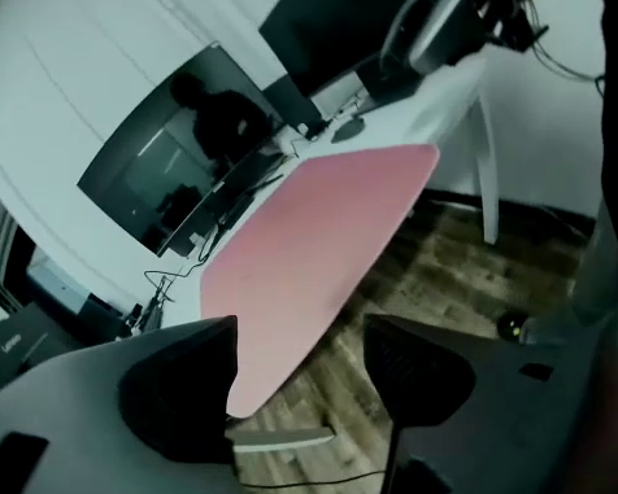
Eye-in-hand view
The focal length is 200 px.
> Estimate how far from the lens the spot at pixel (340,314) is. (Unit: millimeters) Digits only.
1063
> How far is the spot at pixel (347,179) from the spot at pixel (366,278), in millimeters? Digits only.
879
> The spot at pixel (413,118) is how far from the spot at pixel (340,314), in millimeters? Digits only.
975
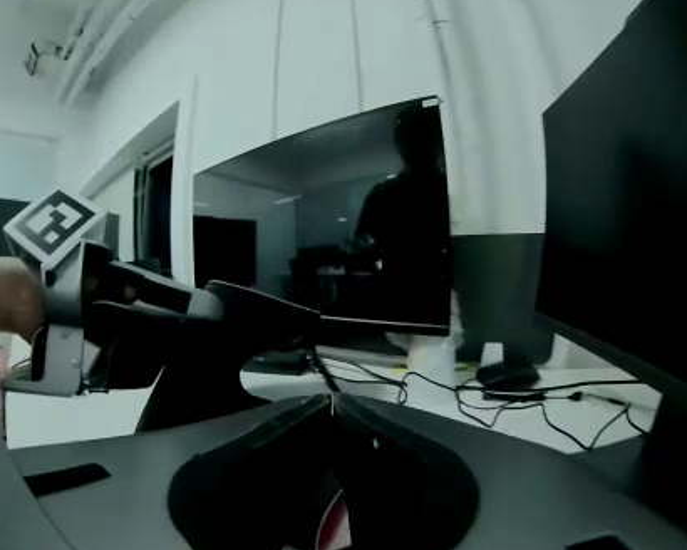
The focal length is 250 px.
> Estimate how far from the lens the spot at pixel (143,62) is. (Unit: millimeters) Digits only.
1186
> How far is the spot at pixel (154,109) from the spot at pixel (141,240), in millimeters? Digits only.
875
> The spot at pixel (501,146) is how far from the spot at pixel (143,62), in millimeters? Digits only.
2286
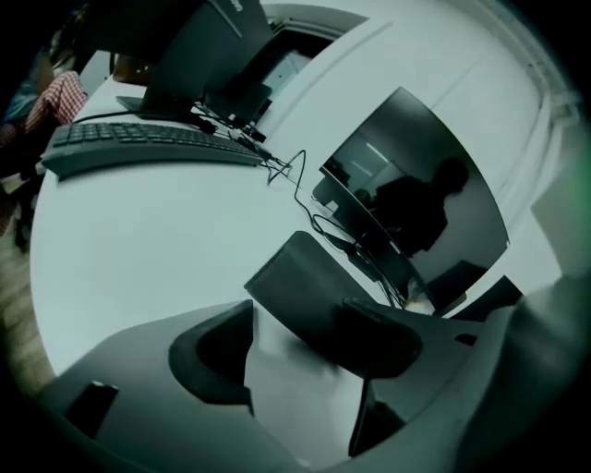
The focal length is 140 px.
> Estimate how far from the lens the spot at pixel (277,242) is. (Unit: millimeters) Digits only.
197
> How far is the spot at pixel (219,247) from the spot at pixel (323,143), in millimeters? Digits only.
604
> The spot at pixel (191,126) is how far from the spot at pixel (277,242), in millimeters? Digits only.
401
